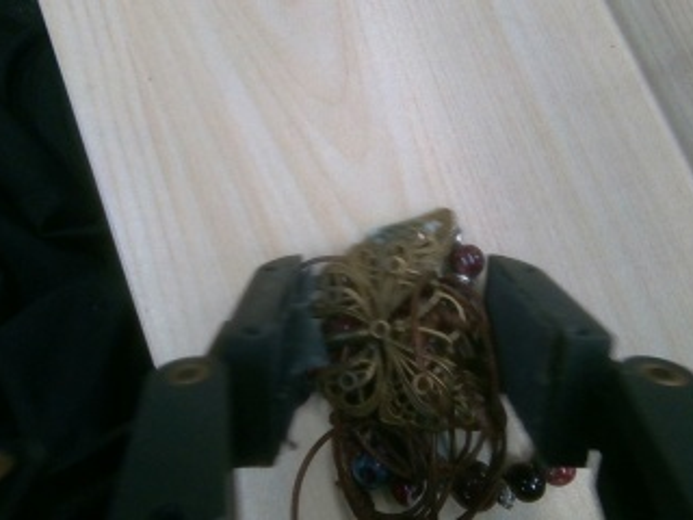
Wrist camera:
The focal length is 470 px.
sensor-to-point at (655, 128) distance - 0.116m.
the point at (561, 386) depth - 0.067m.
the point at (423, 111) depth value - 0.117m.
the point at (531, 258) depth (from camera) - 0.113m.
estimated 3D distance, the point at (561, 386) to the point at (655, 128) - 0.084m.
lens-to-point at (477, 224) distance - 0.114m.
